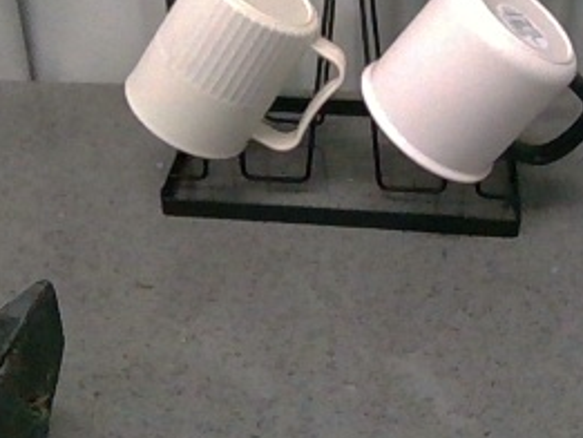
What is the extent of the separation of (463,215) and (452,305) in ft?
0.253

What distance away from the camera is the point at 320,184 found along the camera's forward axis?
0.595 meters

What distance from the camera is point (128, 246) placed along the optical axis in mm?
555

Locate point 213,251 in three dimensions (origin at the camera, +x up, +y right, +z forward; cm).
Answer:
(-1.8, -4.7, 55.0)

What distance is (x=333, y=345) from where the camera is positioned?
0.486 meters

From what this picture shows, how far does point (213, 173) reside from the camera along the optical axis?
605mm

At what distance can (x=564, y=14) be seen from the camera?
0.681 metres

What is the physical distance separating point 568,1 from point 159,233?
366mm

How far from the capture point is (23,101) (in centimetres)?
69.8

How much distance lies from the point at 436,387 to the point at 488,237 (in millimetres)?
126

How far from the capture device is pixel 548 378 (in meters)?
0.462

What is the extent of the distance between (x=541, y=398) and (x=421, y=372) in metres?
0.061

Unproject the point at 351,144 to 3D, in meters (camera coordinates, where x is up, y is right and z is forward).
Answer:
(0.054, 0.043, 0.631)

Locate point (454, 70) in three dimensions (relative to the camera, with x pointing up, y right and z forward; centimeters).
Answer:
(7.8, 8.6, 46.0)

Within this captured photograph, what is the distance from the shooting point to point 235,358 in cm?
48.1

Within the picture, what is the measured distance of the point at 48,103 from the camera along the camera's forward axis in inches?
27.33
